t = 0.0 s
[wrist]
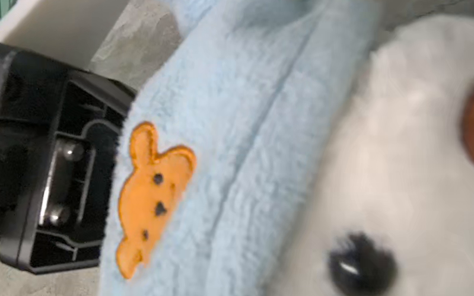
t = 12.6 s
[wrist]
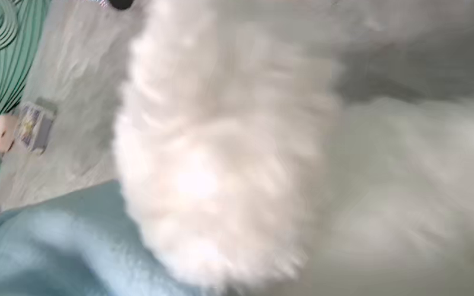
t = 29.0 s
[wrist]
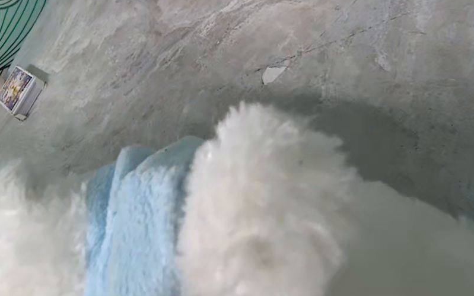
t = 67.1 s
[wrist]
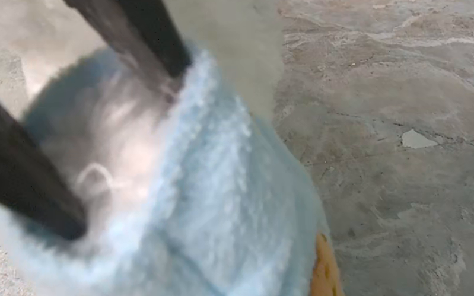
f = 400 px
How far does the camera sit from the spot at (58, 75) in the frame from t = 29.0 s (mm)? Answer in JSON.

{"answer_mm": 537}

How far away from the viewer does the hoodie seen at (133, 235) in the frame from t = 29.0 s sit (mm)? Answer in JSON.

{"answer_mm": 106}

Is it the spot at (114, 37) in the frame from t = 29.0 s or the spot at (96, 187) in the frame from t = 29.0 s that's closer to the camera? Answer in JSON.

{"answer": "spot at (96, 187) in the frame from t = 29.0 s"}

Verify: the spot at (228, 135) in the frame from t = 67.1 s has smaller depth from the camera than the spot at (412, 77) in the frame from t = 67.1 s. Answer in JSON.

{"answer": true}

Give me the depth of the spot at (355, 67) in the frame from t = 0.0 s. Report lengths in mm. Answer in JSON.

{"answer_mm": 80}

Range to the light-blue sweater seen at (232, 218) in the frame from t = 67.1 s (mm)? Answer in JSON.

{"answer_mm": 63}

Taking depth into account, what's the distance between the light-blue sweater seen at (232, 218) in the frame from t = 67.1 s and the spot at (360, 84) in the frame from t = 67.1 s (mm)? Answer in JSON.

{"answer_mm": 265}

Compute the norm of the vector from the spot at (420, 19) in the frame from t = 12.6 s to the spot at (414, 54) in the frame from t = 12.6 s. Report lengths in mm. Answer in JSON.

{"answer_mm": 20}

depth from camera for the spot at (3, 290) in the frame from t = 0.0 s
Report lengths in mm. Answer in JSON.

{"answer_mm": 430}

